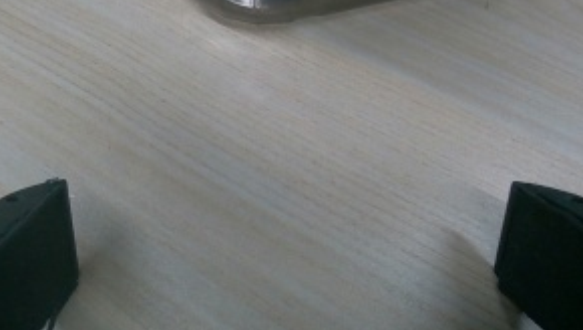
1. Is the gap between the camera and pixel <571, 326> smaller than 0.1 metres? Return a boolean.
true
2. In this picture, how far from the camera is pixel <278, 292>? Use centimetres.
9.5 centimetres
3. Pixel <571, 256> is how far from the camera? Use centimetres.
7.1 centimetres
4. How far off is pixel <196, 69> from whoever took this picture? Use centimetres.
12.0 centimetres
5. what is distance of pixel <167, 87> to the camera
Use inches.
4.6 inches
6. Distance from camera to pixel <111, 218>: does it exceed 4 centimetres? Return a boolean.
true
